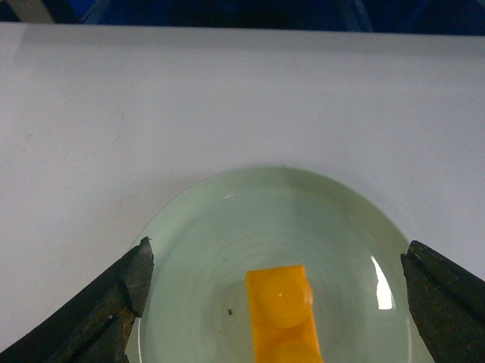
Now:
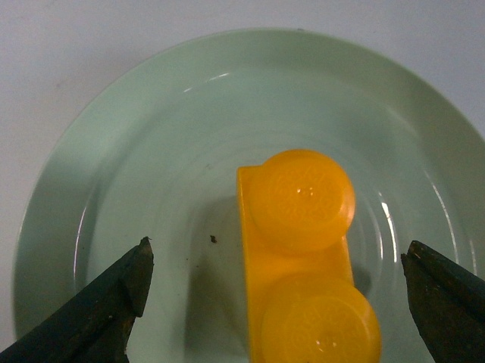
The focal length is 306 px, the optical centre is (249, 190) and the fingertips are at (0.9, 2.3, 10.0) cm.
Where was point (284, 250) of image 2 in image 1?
[275, 324]
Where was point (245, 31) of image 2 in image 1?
[252, 167]
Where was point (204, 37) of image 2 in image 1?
[224, 173]
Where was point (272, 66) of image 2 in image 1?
[269, 187]
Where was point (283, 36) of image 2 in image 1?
[277, 170]
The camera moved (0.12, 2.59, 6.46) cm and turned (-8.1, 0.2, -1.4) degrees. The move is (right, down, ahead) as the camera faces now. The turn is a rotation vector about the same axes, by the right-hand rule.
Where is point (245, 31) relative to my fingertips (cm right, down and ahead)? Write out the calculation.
In image 1: (252, 167)
Lens distortion: small
With the camera's turn undone = (252, 167) rotated by (8.1, -0.2, 1.4) degrees = (252, 123)
Disparity in y = 123 − 31 = 92 px
Pixels from centre = 123 − 190 = -67 px
Depth = (focal length × move down − pixels from centre × move ahead) / disparity = (306 × 2.59 − (-67) × 6.46) / 92 = (792.54 − (-432.82)) / 92 = 1225.36 / 92 = 13.3 cm
Right of the camera = (x − centre x) × depth / focal length = (245 − 249) × 13.3 / 306 = -0.2 cm
Down from the camera = (y − centre y) × depth / focal length = (31 − 190) × 13.3 / 306 = -6.9 cm
Offset = (right, down, depth) − fingertips = (-0.2, -6.9, 13.3) − (0.9, 2.3, 10.0) = (-1.1, -9.2, 3.3) cm
Would the fingertips close on that exact spot? no
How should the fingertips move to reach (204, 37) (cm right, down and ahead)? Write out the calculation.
In image 1: (224, 173)
Lens distortion: small
With the camera's turn undone = (224, 173) rotated by (8.1, -0.2, 1.4) degrees = (223, 128)
Disparity in y = 128 − 37 = 91 px
Pixels from centre = 128 − 190 = -62 px
Depth = (focal length × move down − pixels from centre × move ahead) / disparity = (306 × 2.59 − (-62) × 6.46) / 91 = (792.54 − (-400.52)) / 91 = 1193.06 / 91 = 13.1 cm
Right of the camera ≈ -2.0 cm
Down from the camera ≈ -6.7 cm
Offset = (right, down, depth) − fingertips = (-2.0, -6.7, 13.1) − (0.9, 2.3, 10.0) = (-2.9, -9.0, 3.1) cm
Would the fingertips close on that exact spot? no
